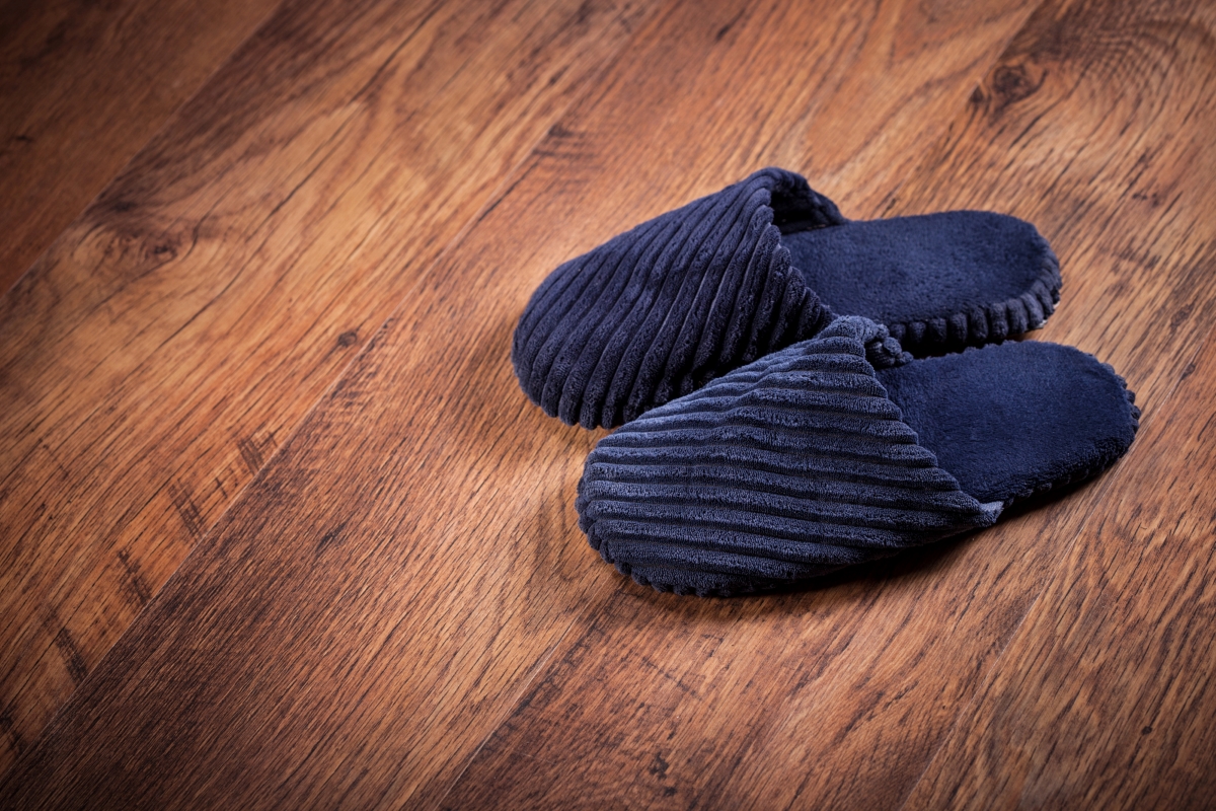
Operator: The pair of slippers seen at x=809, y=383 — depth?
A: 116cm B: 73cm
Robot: B
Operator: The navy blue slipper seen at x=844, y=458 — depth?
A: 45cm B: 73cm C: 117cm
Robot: B
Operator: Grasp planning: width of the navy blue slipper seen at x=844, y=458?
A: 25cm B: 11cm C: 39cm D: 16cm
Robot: B
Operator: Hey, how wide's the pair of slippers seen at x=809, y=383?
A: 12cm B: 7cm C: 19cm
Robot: C
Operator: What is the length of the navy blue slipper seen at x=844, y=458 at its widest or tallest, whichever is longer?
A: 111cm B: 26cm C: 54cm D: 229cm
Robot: B
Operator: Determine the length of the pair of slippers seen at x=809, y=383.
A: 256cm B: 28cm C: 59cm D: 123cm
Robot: B
